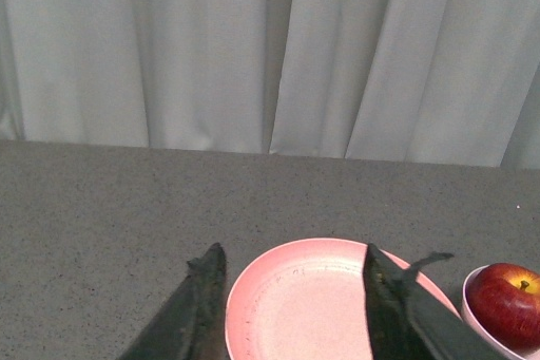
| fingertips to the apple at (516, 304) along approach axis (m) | 0.188 |
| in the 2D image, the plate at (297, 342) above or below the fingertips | below |
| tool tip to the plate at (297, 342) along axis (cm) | 18.7 |
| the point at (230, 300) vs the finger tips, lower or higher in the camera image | lower |
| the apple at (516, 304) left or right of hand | right |
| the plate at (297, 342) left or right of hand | right |
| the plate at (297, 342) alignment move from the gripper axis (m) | right by 0.036 / down by 0.265 |
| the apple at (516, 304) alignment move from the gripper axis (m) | right by 0.229 / down by 0.216 |
